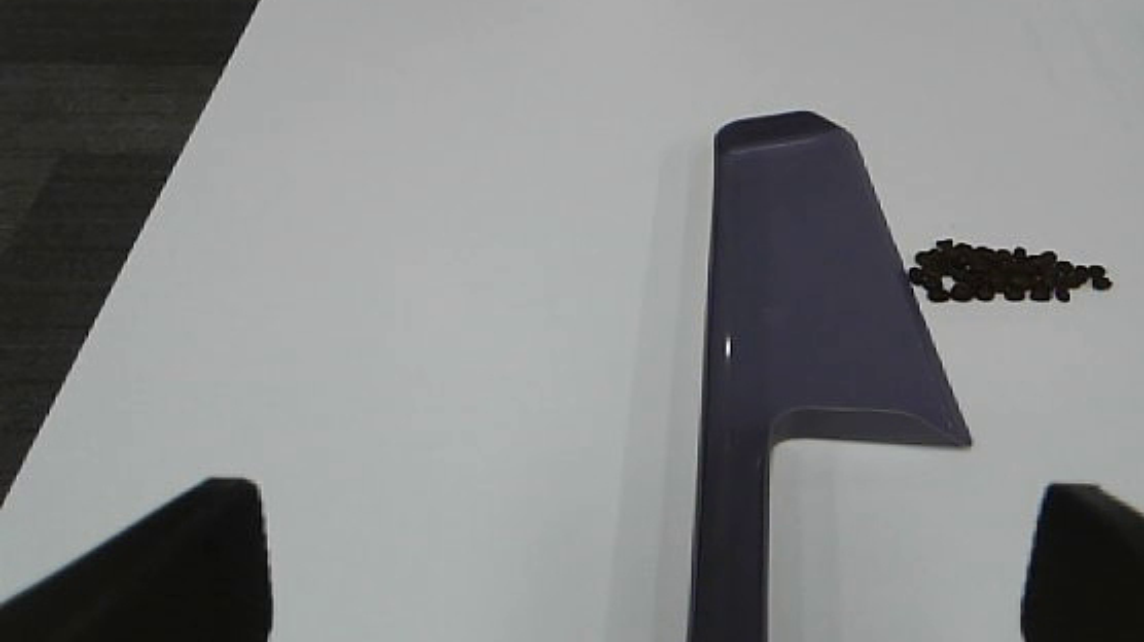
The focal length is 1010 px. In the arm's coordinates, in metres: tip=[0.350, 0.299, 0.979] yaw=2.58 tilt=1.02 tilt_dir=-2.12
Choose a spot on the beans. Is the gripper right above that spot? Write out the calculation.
Beans: pixel (1009, 272)
Going straight down, the gripper lands: below the image
Gap right in the image ≈ 0.177 m
Gap up in the image ≈ 0.266 m
Image right, in the arm's axes = (cos(yaw), sin(yaw)) = (cos(2.58), sin(2.58)) = (-0.846, 0.533)
Image up, in the arm's axes = (-sin(yaw), cos(yaw)) = (-0.533, -0.846)
Move = gap right × image right + gap up × image up = 0.177 × (-0.846, 0.533) + 0.266 × (-0.533, -0.846) = (-0.292, -0.131) m
Target = tip + move = (0.350, 0.299) + (-0.292, -0.131) = (0.058, 0.168) m
Length of the move = √((-0.292)² + (-0.131)²) = 0.320 m
Lined up (within 0.02 m)? 0.320 ≥ 0.02, so no
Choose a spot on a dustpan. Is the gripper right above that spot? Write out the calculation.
Dustpan: pixel (795, 319)
Going straight down, the gripper lands: below the image
Gap right in the image ≈ 0.068 m
Gap up in the image ≈ 0.230 m
Image right, in the arm's axes = (cos(yaw), sin(yaw)) = (cos(2.58), sin(2.58)) = (-0.846, 0.533)
Image up, in the arm's axes = (-sin(yaw), cos(yaw)) = (-0.533, -0.846)
Move = gap right × image right + gap up × image up = 0.068 × (-0.846, 0.533) + 0.230 × (-0.533, -0.846) = (-0.180, -0.158) m
Target = tip + move = (0.350, 0.299) + (-0.180, -0.158) = (0.170, 0.141) m
Length of the move = √((-0.180)² + (-0.158)²) = 0.240 m
Lined up (within 0.02 m)? 0.240 ≥ 0.02, so no
